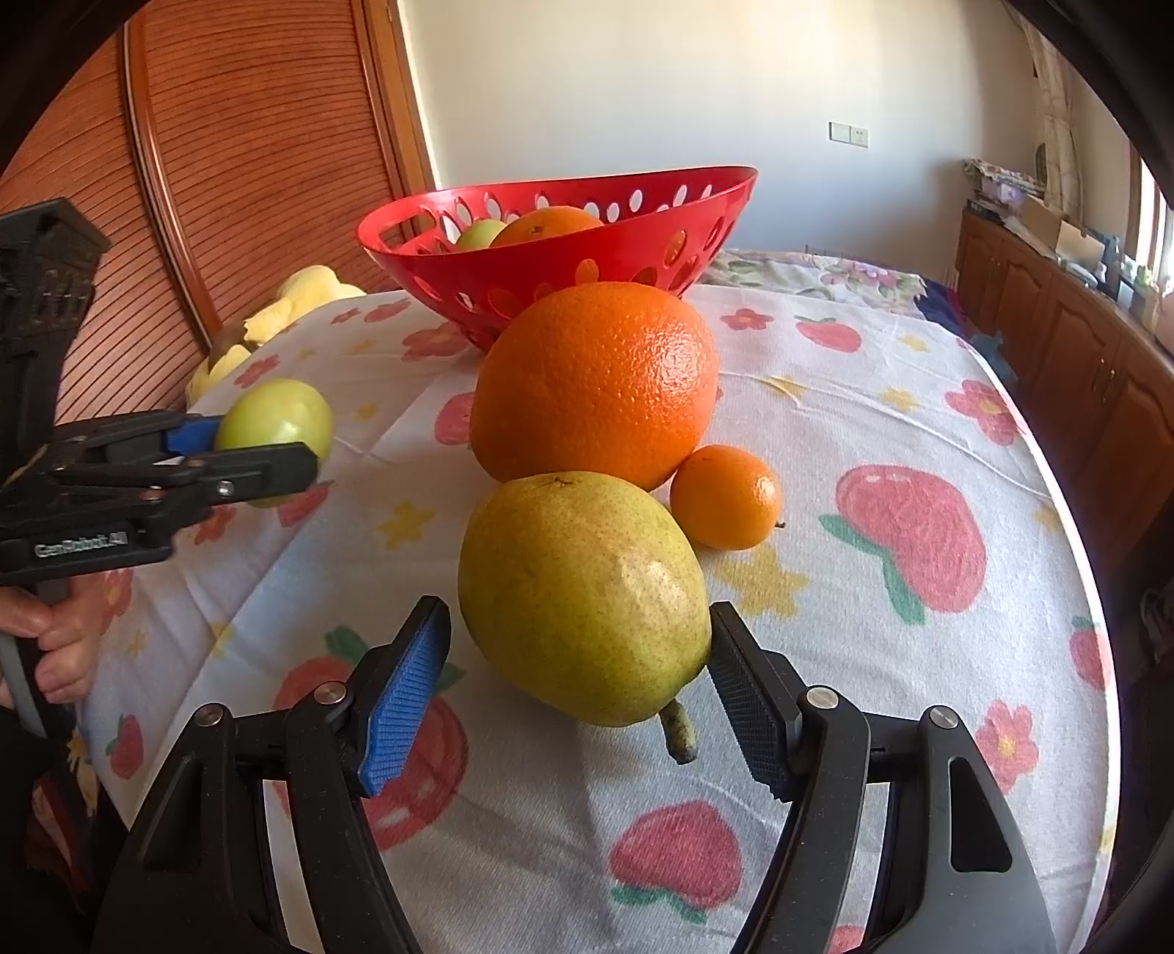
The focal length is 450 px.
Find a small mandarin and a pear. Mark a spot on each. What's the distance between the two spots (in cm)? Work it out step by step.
Small mandarin: pixel (723, 498), depth ≈ 13.7 cm
Pear: pixel (580, 584), depth ≈ 8.7 cm
Difference across the image ≈ 4.8 cm
Depth difference = 13.7 - 8.7 = 5.0 cm
Total distance = sqrt(difference across the image^2 + depth difference^2) = sqrt(4.8^2 + 5.0^2) = 6.9 cm
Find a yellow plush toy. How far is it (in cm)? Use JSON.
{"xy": [312, 286], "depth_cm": 61.6}
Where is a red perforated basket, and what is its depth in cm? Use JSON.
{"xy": [666, 223], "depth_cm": 16.3}
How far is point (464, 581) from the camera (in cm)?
10.1
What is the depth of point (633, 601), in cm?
8.7
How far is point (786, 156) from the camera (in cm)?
136.5
